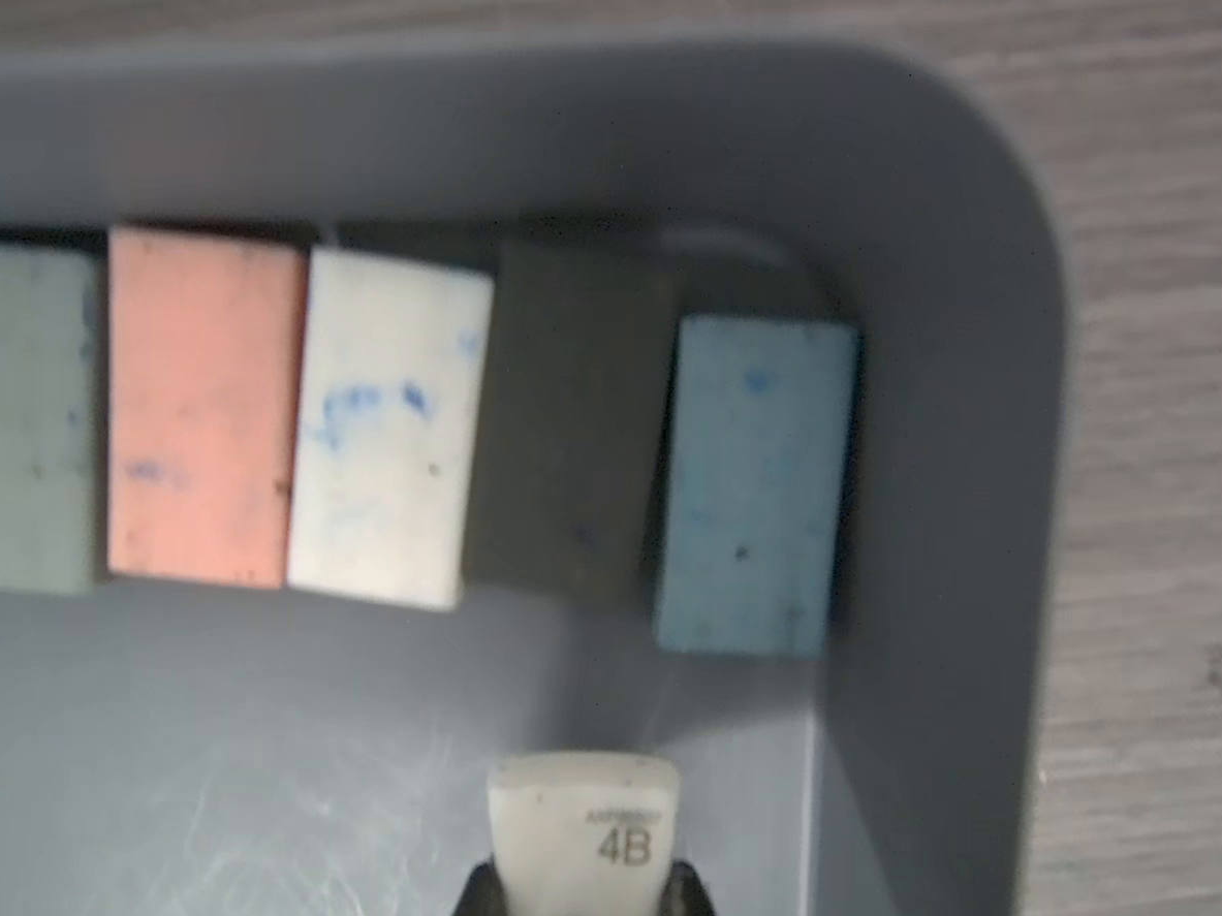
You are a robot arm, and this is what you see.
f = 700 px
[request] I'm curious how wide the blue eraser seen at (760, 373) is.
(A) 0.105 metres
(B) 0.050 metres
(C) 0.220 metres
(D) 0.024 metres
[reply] (D) 0.024 metres
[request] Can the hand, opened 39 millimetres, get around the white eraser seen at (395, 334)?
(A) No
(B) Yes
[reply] (B) Yes
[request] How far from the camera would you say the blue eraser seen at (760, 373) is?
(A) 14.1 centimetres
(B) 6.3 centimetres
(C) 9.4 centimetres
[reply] (C) 9.4 centimetres
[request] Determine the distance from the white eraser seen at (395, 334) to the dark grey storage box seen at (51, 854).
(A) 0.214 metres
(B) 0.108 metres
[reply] (B) 0.108 metres
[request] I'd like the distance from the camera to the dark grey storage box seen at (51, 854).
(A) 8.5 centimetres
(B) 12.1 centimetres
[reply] (B) 12.1 centimetres
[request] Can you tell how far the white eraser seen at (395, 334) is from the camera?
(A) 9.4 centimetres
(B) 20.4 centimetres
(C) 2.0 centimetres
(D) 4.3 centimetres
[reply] (A) 9.4 centimetres
